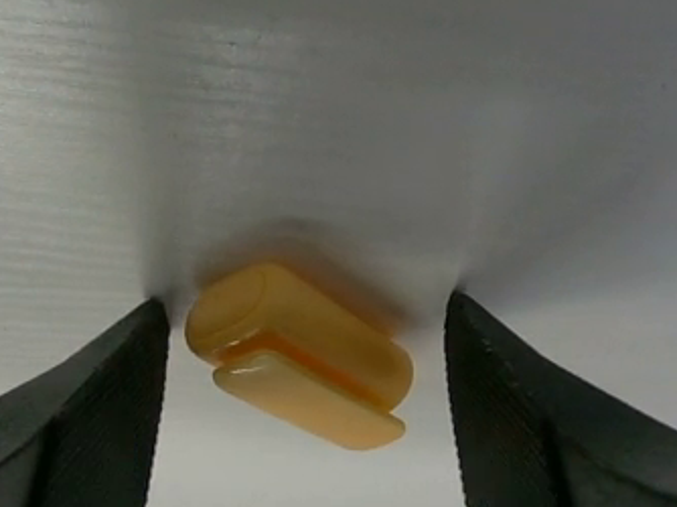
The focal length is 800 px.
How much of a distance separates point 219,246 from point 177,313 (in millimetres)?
23

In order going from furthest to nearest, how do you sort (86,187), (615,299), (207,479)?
(207,479) → (615,299) → (86,187)

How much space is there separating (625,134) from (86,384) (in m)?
0.083

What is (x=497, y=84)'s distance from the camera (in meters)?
0.108

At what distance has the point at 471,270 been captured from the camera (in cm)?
14.2

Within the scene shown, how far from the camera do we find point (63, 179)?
0.395 feet

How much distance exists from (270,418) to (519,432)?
9.9cm

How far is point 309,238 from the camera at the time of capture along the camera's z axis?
0.437ft

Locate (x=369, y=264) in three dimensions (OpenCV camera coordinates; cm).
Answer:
(0.5, 0.2, 14.0)

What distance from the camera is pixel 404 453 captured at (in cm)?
20.3

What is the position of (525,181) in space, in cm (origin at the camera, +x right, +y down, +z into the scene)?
(2.9, -1.1, 12.4)

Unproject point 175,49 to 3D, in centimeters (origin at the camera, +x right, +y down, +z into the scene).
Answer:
(-2.1, -2.7, 10.1)

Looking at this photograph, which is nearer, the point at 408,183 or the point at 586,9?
the point at 586,9

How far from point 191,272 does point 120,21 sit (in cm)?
5.4

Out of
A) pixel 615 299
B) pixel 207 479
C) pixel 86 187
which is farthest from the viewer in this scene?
pixel 207 479

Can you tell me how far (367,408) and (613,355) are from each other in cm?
5.7

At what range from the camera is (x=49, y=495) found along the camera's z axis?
8.3 centimetres

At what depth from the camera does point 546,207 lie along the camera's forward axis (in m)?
0.129

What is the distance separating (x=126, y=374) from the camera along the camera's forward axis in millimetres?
116

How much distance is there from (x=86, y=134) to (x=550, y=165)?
69mm

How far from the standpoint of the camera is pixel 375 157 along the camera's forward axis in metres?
0.119

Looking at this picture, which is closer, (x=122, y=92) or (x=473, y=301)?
(x=122, y=92)

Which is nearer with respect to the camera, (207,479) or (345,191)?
(345,191)
